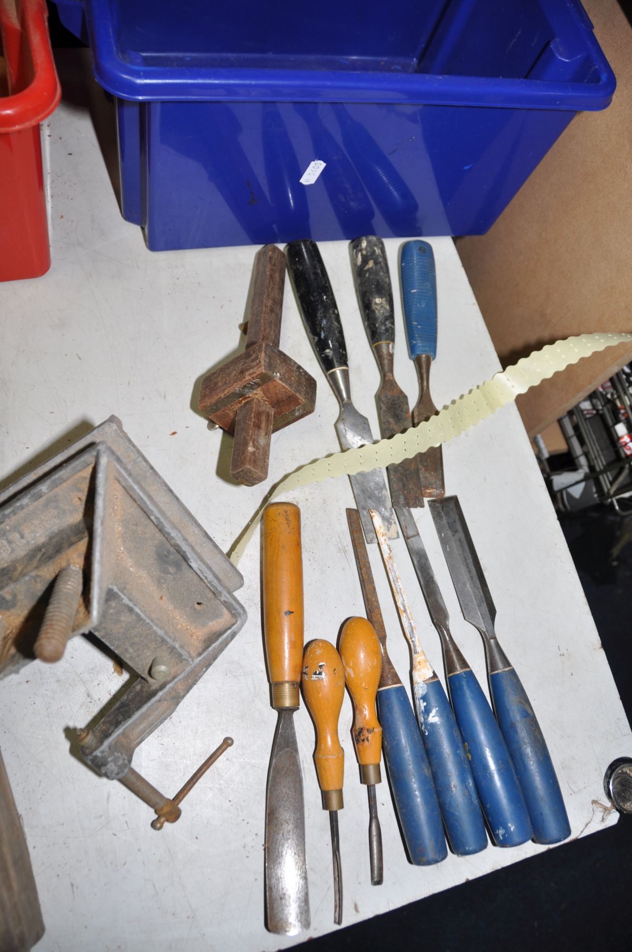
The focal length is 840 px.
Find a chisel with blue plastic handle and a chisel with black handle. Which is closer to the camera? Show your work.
Chisel with blue plastic handle: at (401, 732), depth ≈ 60.2 cm
Chisel with black handle: at (337, 376), depth ≈ 71.0 cm
Compare the depths: 60.2 < 71.0
Answer: chisel with blue plastic handle
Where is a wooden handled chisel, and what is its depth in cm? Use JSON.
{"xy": [285, 735], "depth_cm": 60.3}
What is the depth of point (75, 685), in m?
0.612
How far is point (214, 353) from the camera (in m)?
0.726
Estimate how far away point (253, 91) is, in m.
0.577
